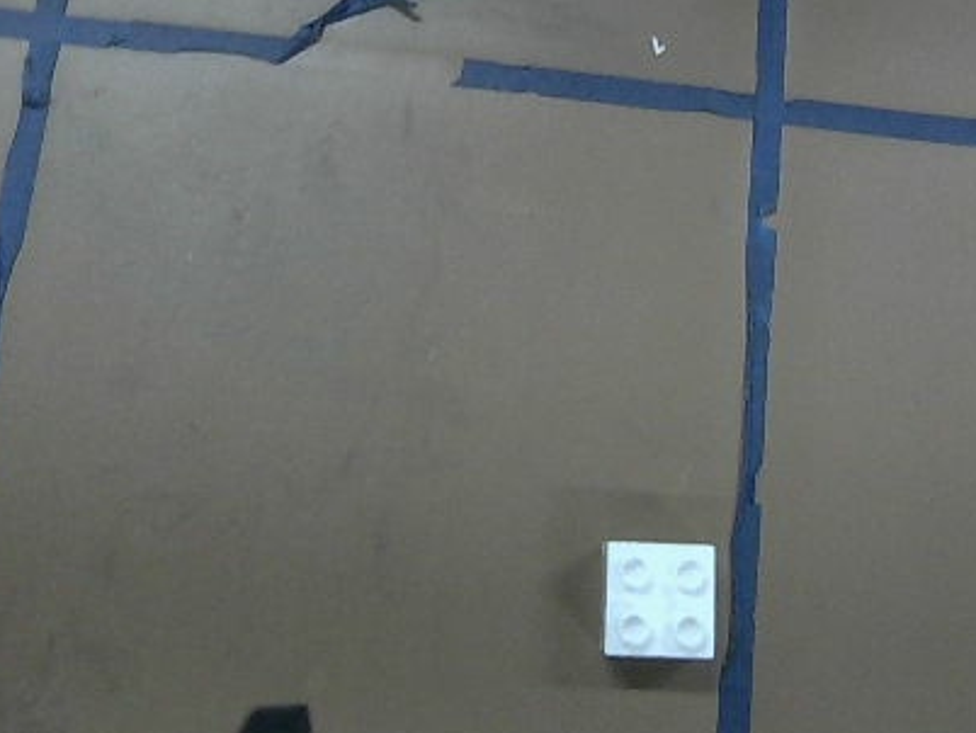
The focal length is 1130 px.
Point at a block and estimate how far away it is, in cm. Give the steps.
Pixel: (661, 583)
Edges: (659, 544), (659, 658)
Apparent size = 658 − 544 = 114 px
True size ≈ 3.2 cm
Depth = focal length × true size ÷ apparent size = 1130 × 3.2 ÷ 114 = 31.7 cm
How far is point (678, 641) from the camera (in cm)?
32.3
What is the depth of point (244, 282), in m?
0.356
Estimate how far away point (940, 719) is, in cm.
34.5
